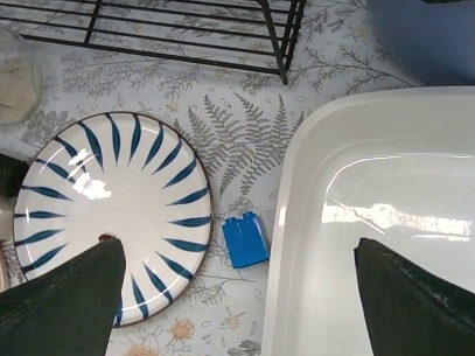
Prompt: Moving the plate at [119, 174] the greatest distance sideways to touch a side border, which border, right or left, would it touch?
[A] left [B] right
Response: [B] right

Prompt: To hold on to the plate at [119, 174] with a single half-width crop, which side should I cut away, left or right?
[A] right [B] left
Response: [A] right

